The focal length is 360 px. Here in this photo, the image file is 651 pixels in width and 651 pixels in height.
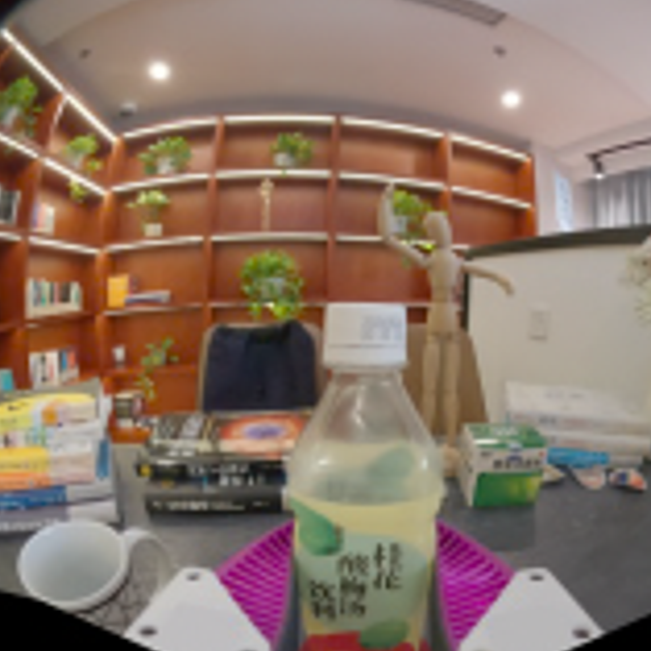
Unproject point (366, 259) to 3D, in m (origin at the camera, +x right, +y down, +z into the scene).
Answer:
(0.280, -0.468, 2.496)

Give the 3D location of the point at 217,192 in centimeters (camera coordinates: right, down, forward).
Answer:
(-77.0, -95.1, 236.6)

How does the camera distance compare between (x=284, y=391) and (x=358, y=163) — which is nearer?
(x=284, y=391)

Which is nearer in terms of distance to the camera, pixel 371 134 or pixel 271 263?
pixel 271 263

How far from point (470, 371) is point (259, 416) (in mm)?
816

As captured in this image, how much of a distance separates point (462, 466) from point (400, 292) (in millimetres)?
2221

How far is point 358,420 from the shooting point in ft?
0.34

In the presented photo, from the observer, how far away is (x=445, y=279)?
1.350ft

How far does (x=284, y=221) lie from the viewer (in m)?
2.42

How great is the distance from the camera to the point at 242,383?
974 millimetres

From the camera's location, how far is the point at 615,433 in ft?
1.18

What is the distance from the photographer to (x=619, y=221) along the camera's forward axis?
7.077 feet

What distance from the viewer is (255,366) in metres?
0.99

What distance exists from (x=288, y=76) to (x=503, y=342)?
2.10m

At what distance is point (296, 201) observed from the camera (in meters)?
2.42

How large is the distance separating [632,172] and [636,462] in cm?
294.5

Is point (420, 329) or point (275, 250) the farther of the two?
point (275, 250)

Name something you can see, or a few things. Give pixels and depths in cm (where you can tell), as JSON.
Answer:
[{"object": "white cup", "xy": [72, 561]}, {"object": "small box", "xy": [507, 449], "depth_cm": 32.1}, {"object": "clear plastic bottle", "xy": [362, 536]}, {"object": "wooden manikin", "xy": [437, 329], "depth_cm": 41.9}]
